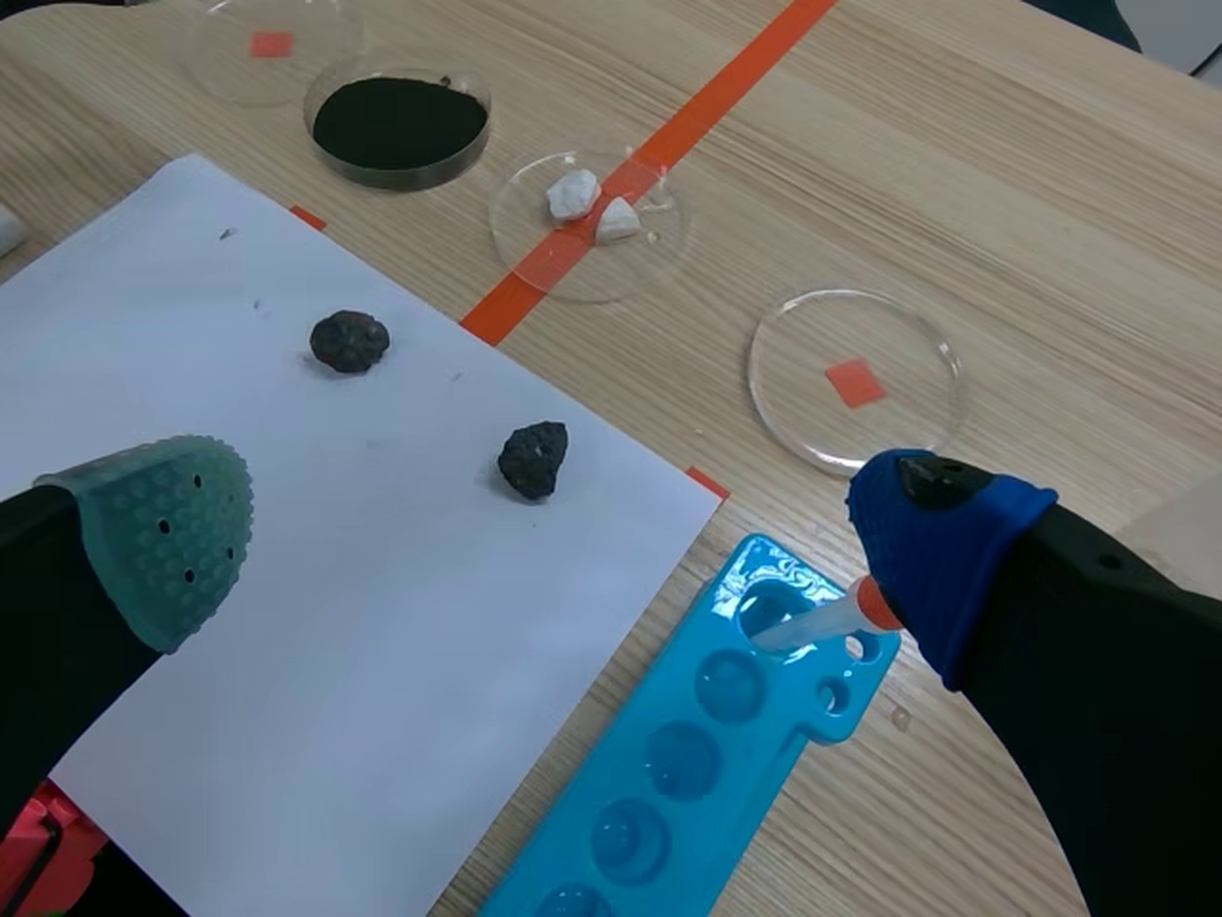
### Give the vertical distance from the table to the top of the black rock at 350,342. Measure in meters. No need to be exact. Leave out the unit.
0.02

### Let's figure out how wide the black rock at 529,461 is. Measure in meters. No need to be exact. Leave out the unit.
0.02

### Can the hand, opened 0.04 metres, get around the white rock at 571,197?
yes

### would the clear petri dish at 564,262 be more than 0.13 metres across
no

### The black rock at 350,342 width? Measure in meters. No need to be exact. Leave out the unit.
0.03

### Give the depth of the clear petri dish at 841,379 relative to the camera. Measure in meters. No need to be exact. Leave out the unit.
0.32

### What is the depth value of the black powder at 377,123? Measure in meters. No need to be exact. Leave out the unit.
0.37

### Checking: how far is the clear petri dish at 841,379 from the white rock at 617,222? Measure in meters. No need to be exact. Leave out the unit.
0.12

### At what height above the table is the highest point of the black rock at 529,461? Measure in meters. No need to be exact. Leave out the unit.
0.02

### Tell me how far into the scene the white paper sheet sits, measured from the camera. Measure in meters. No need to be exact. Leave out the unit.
0.28

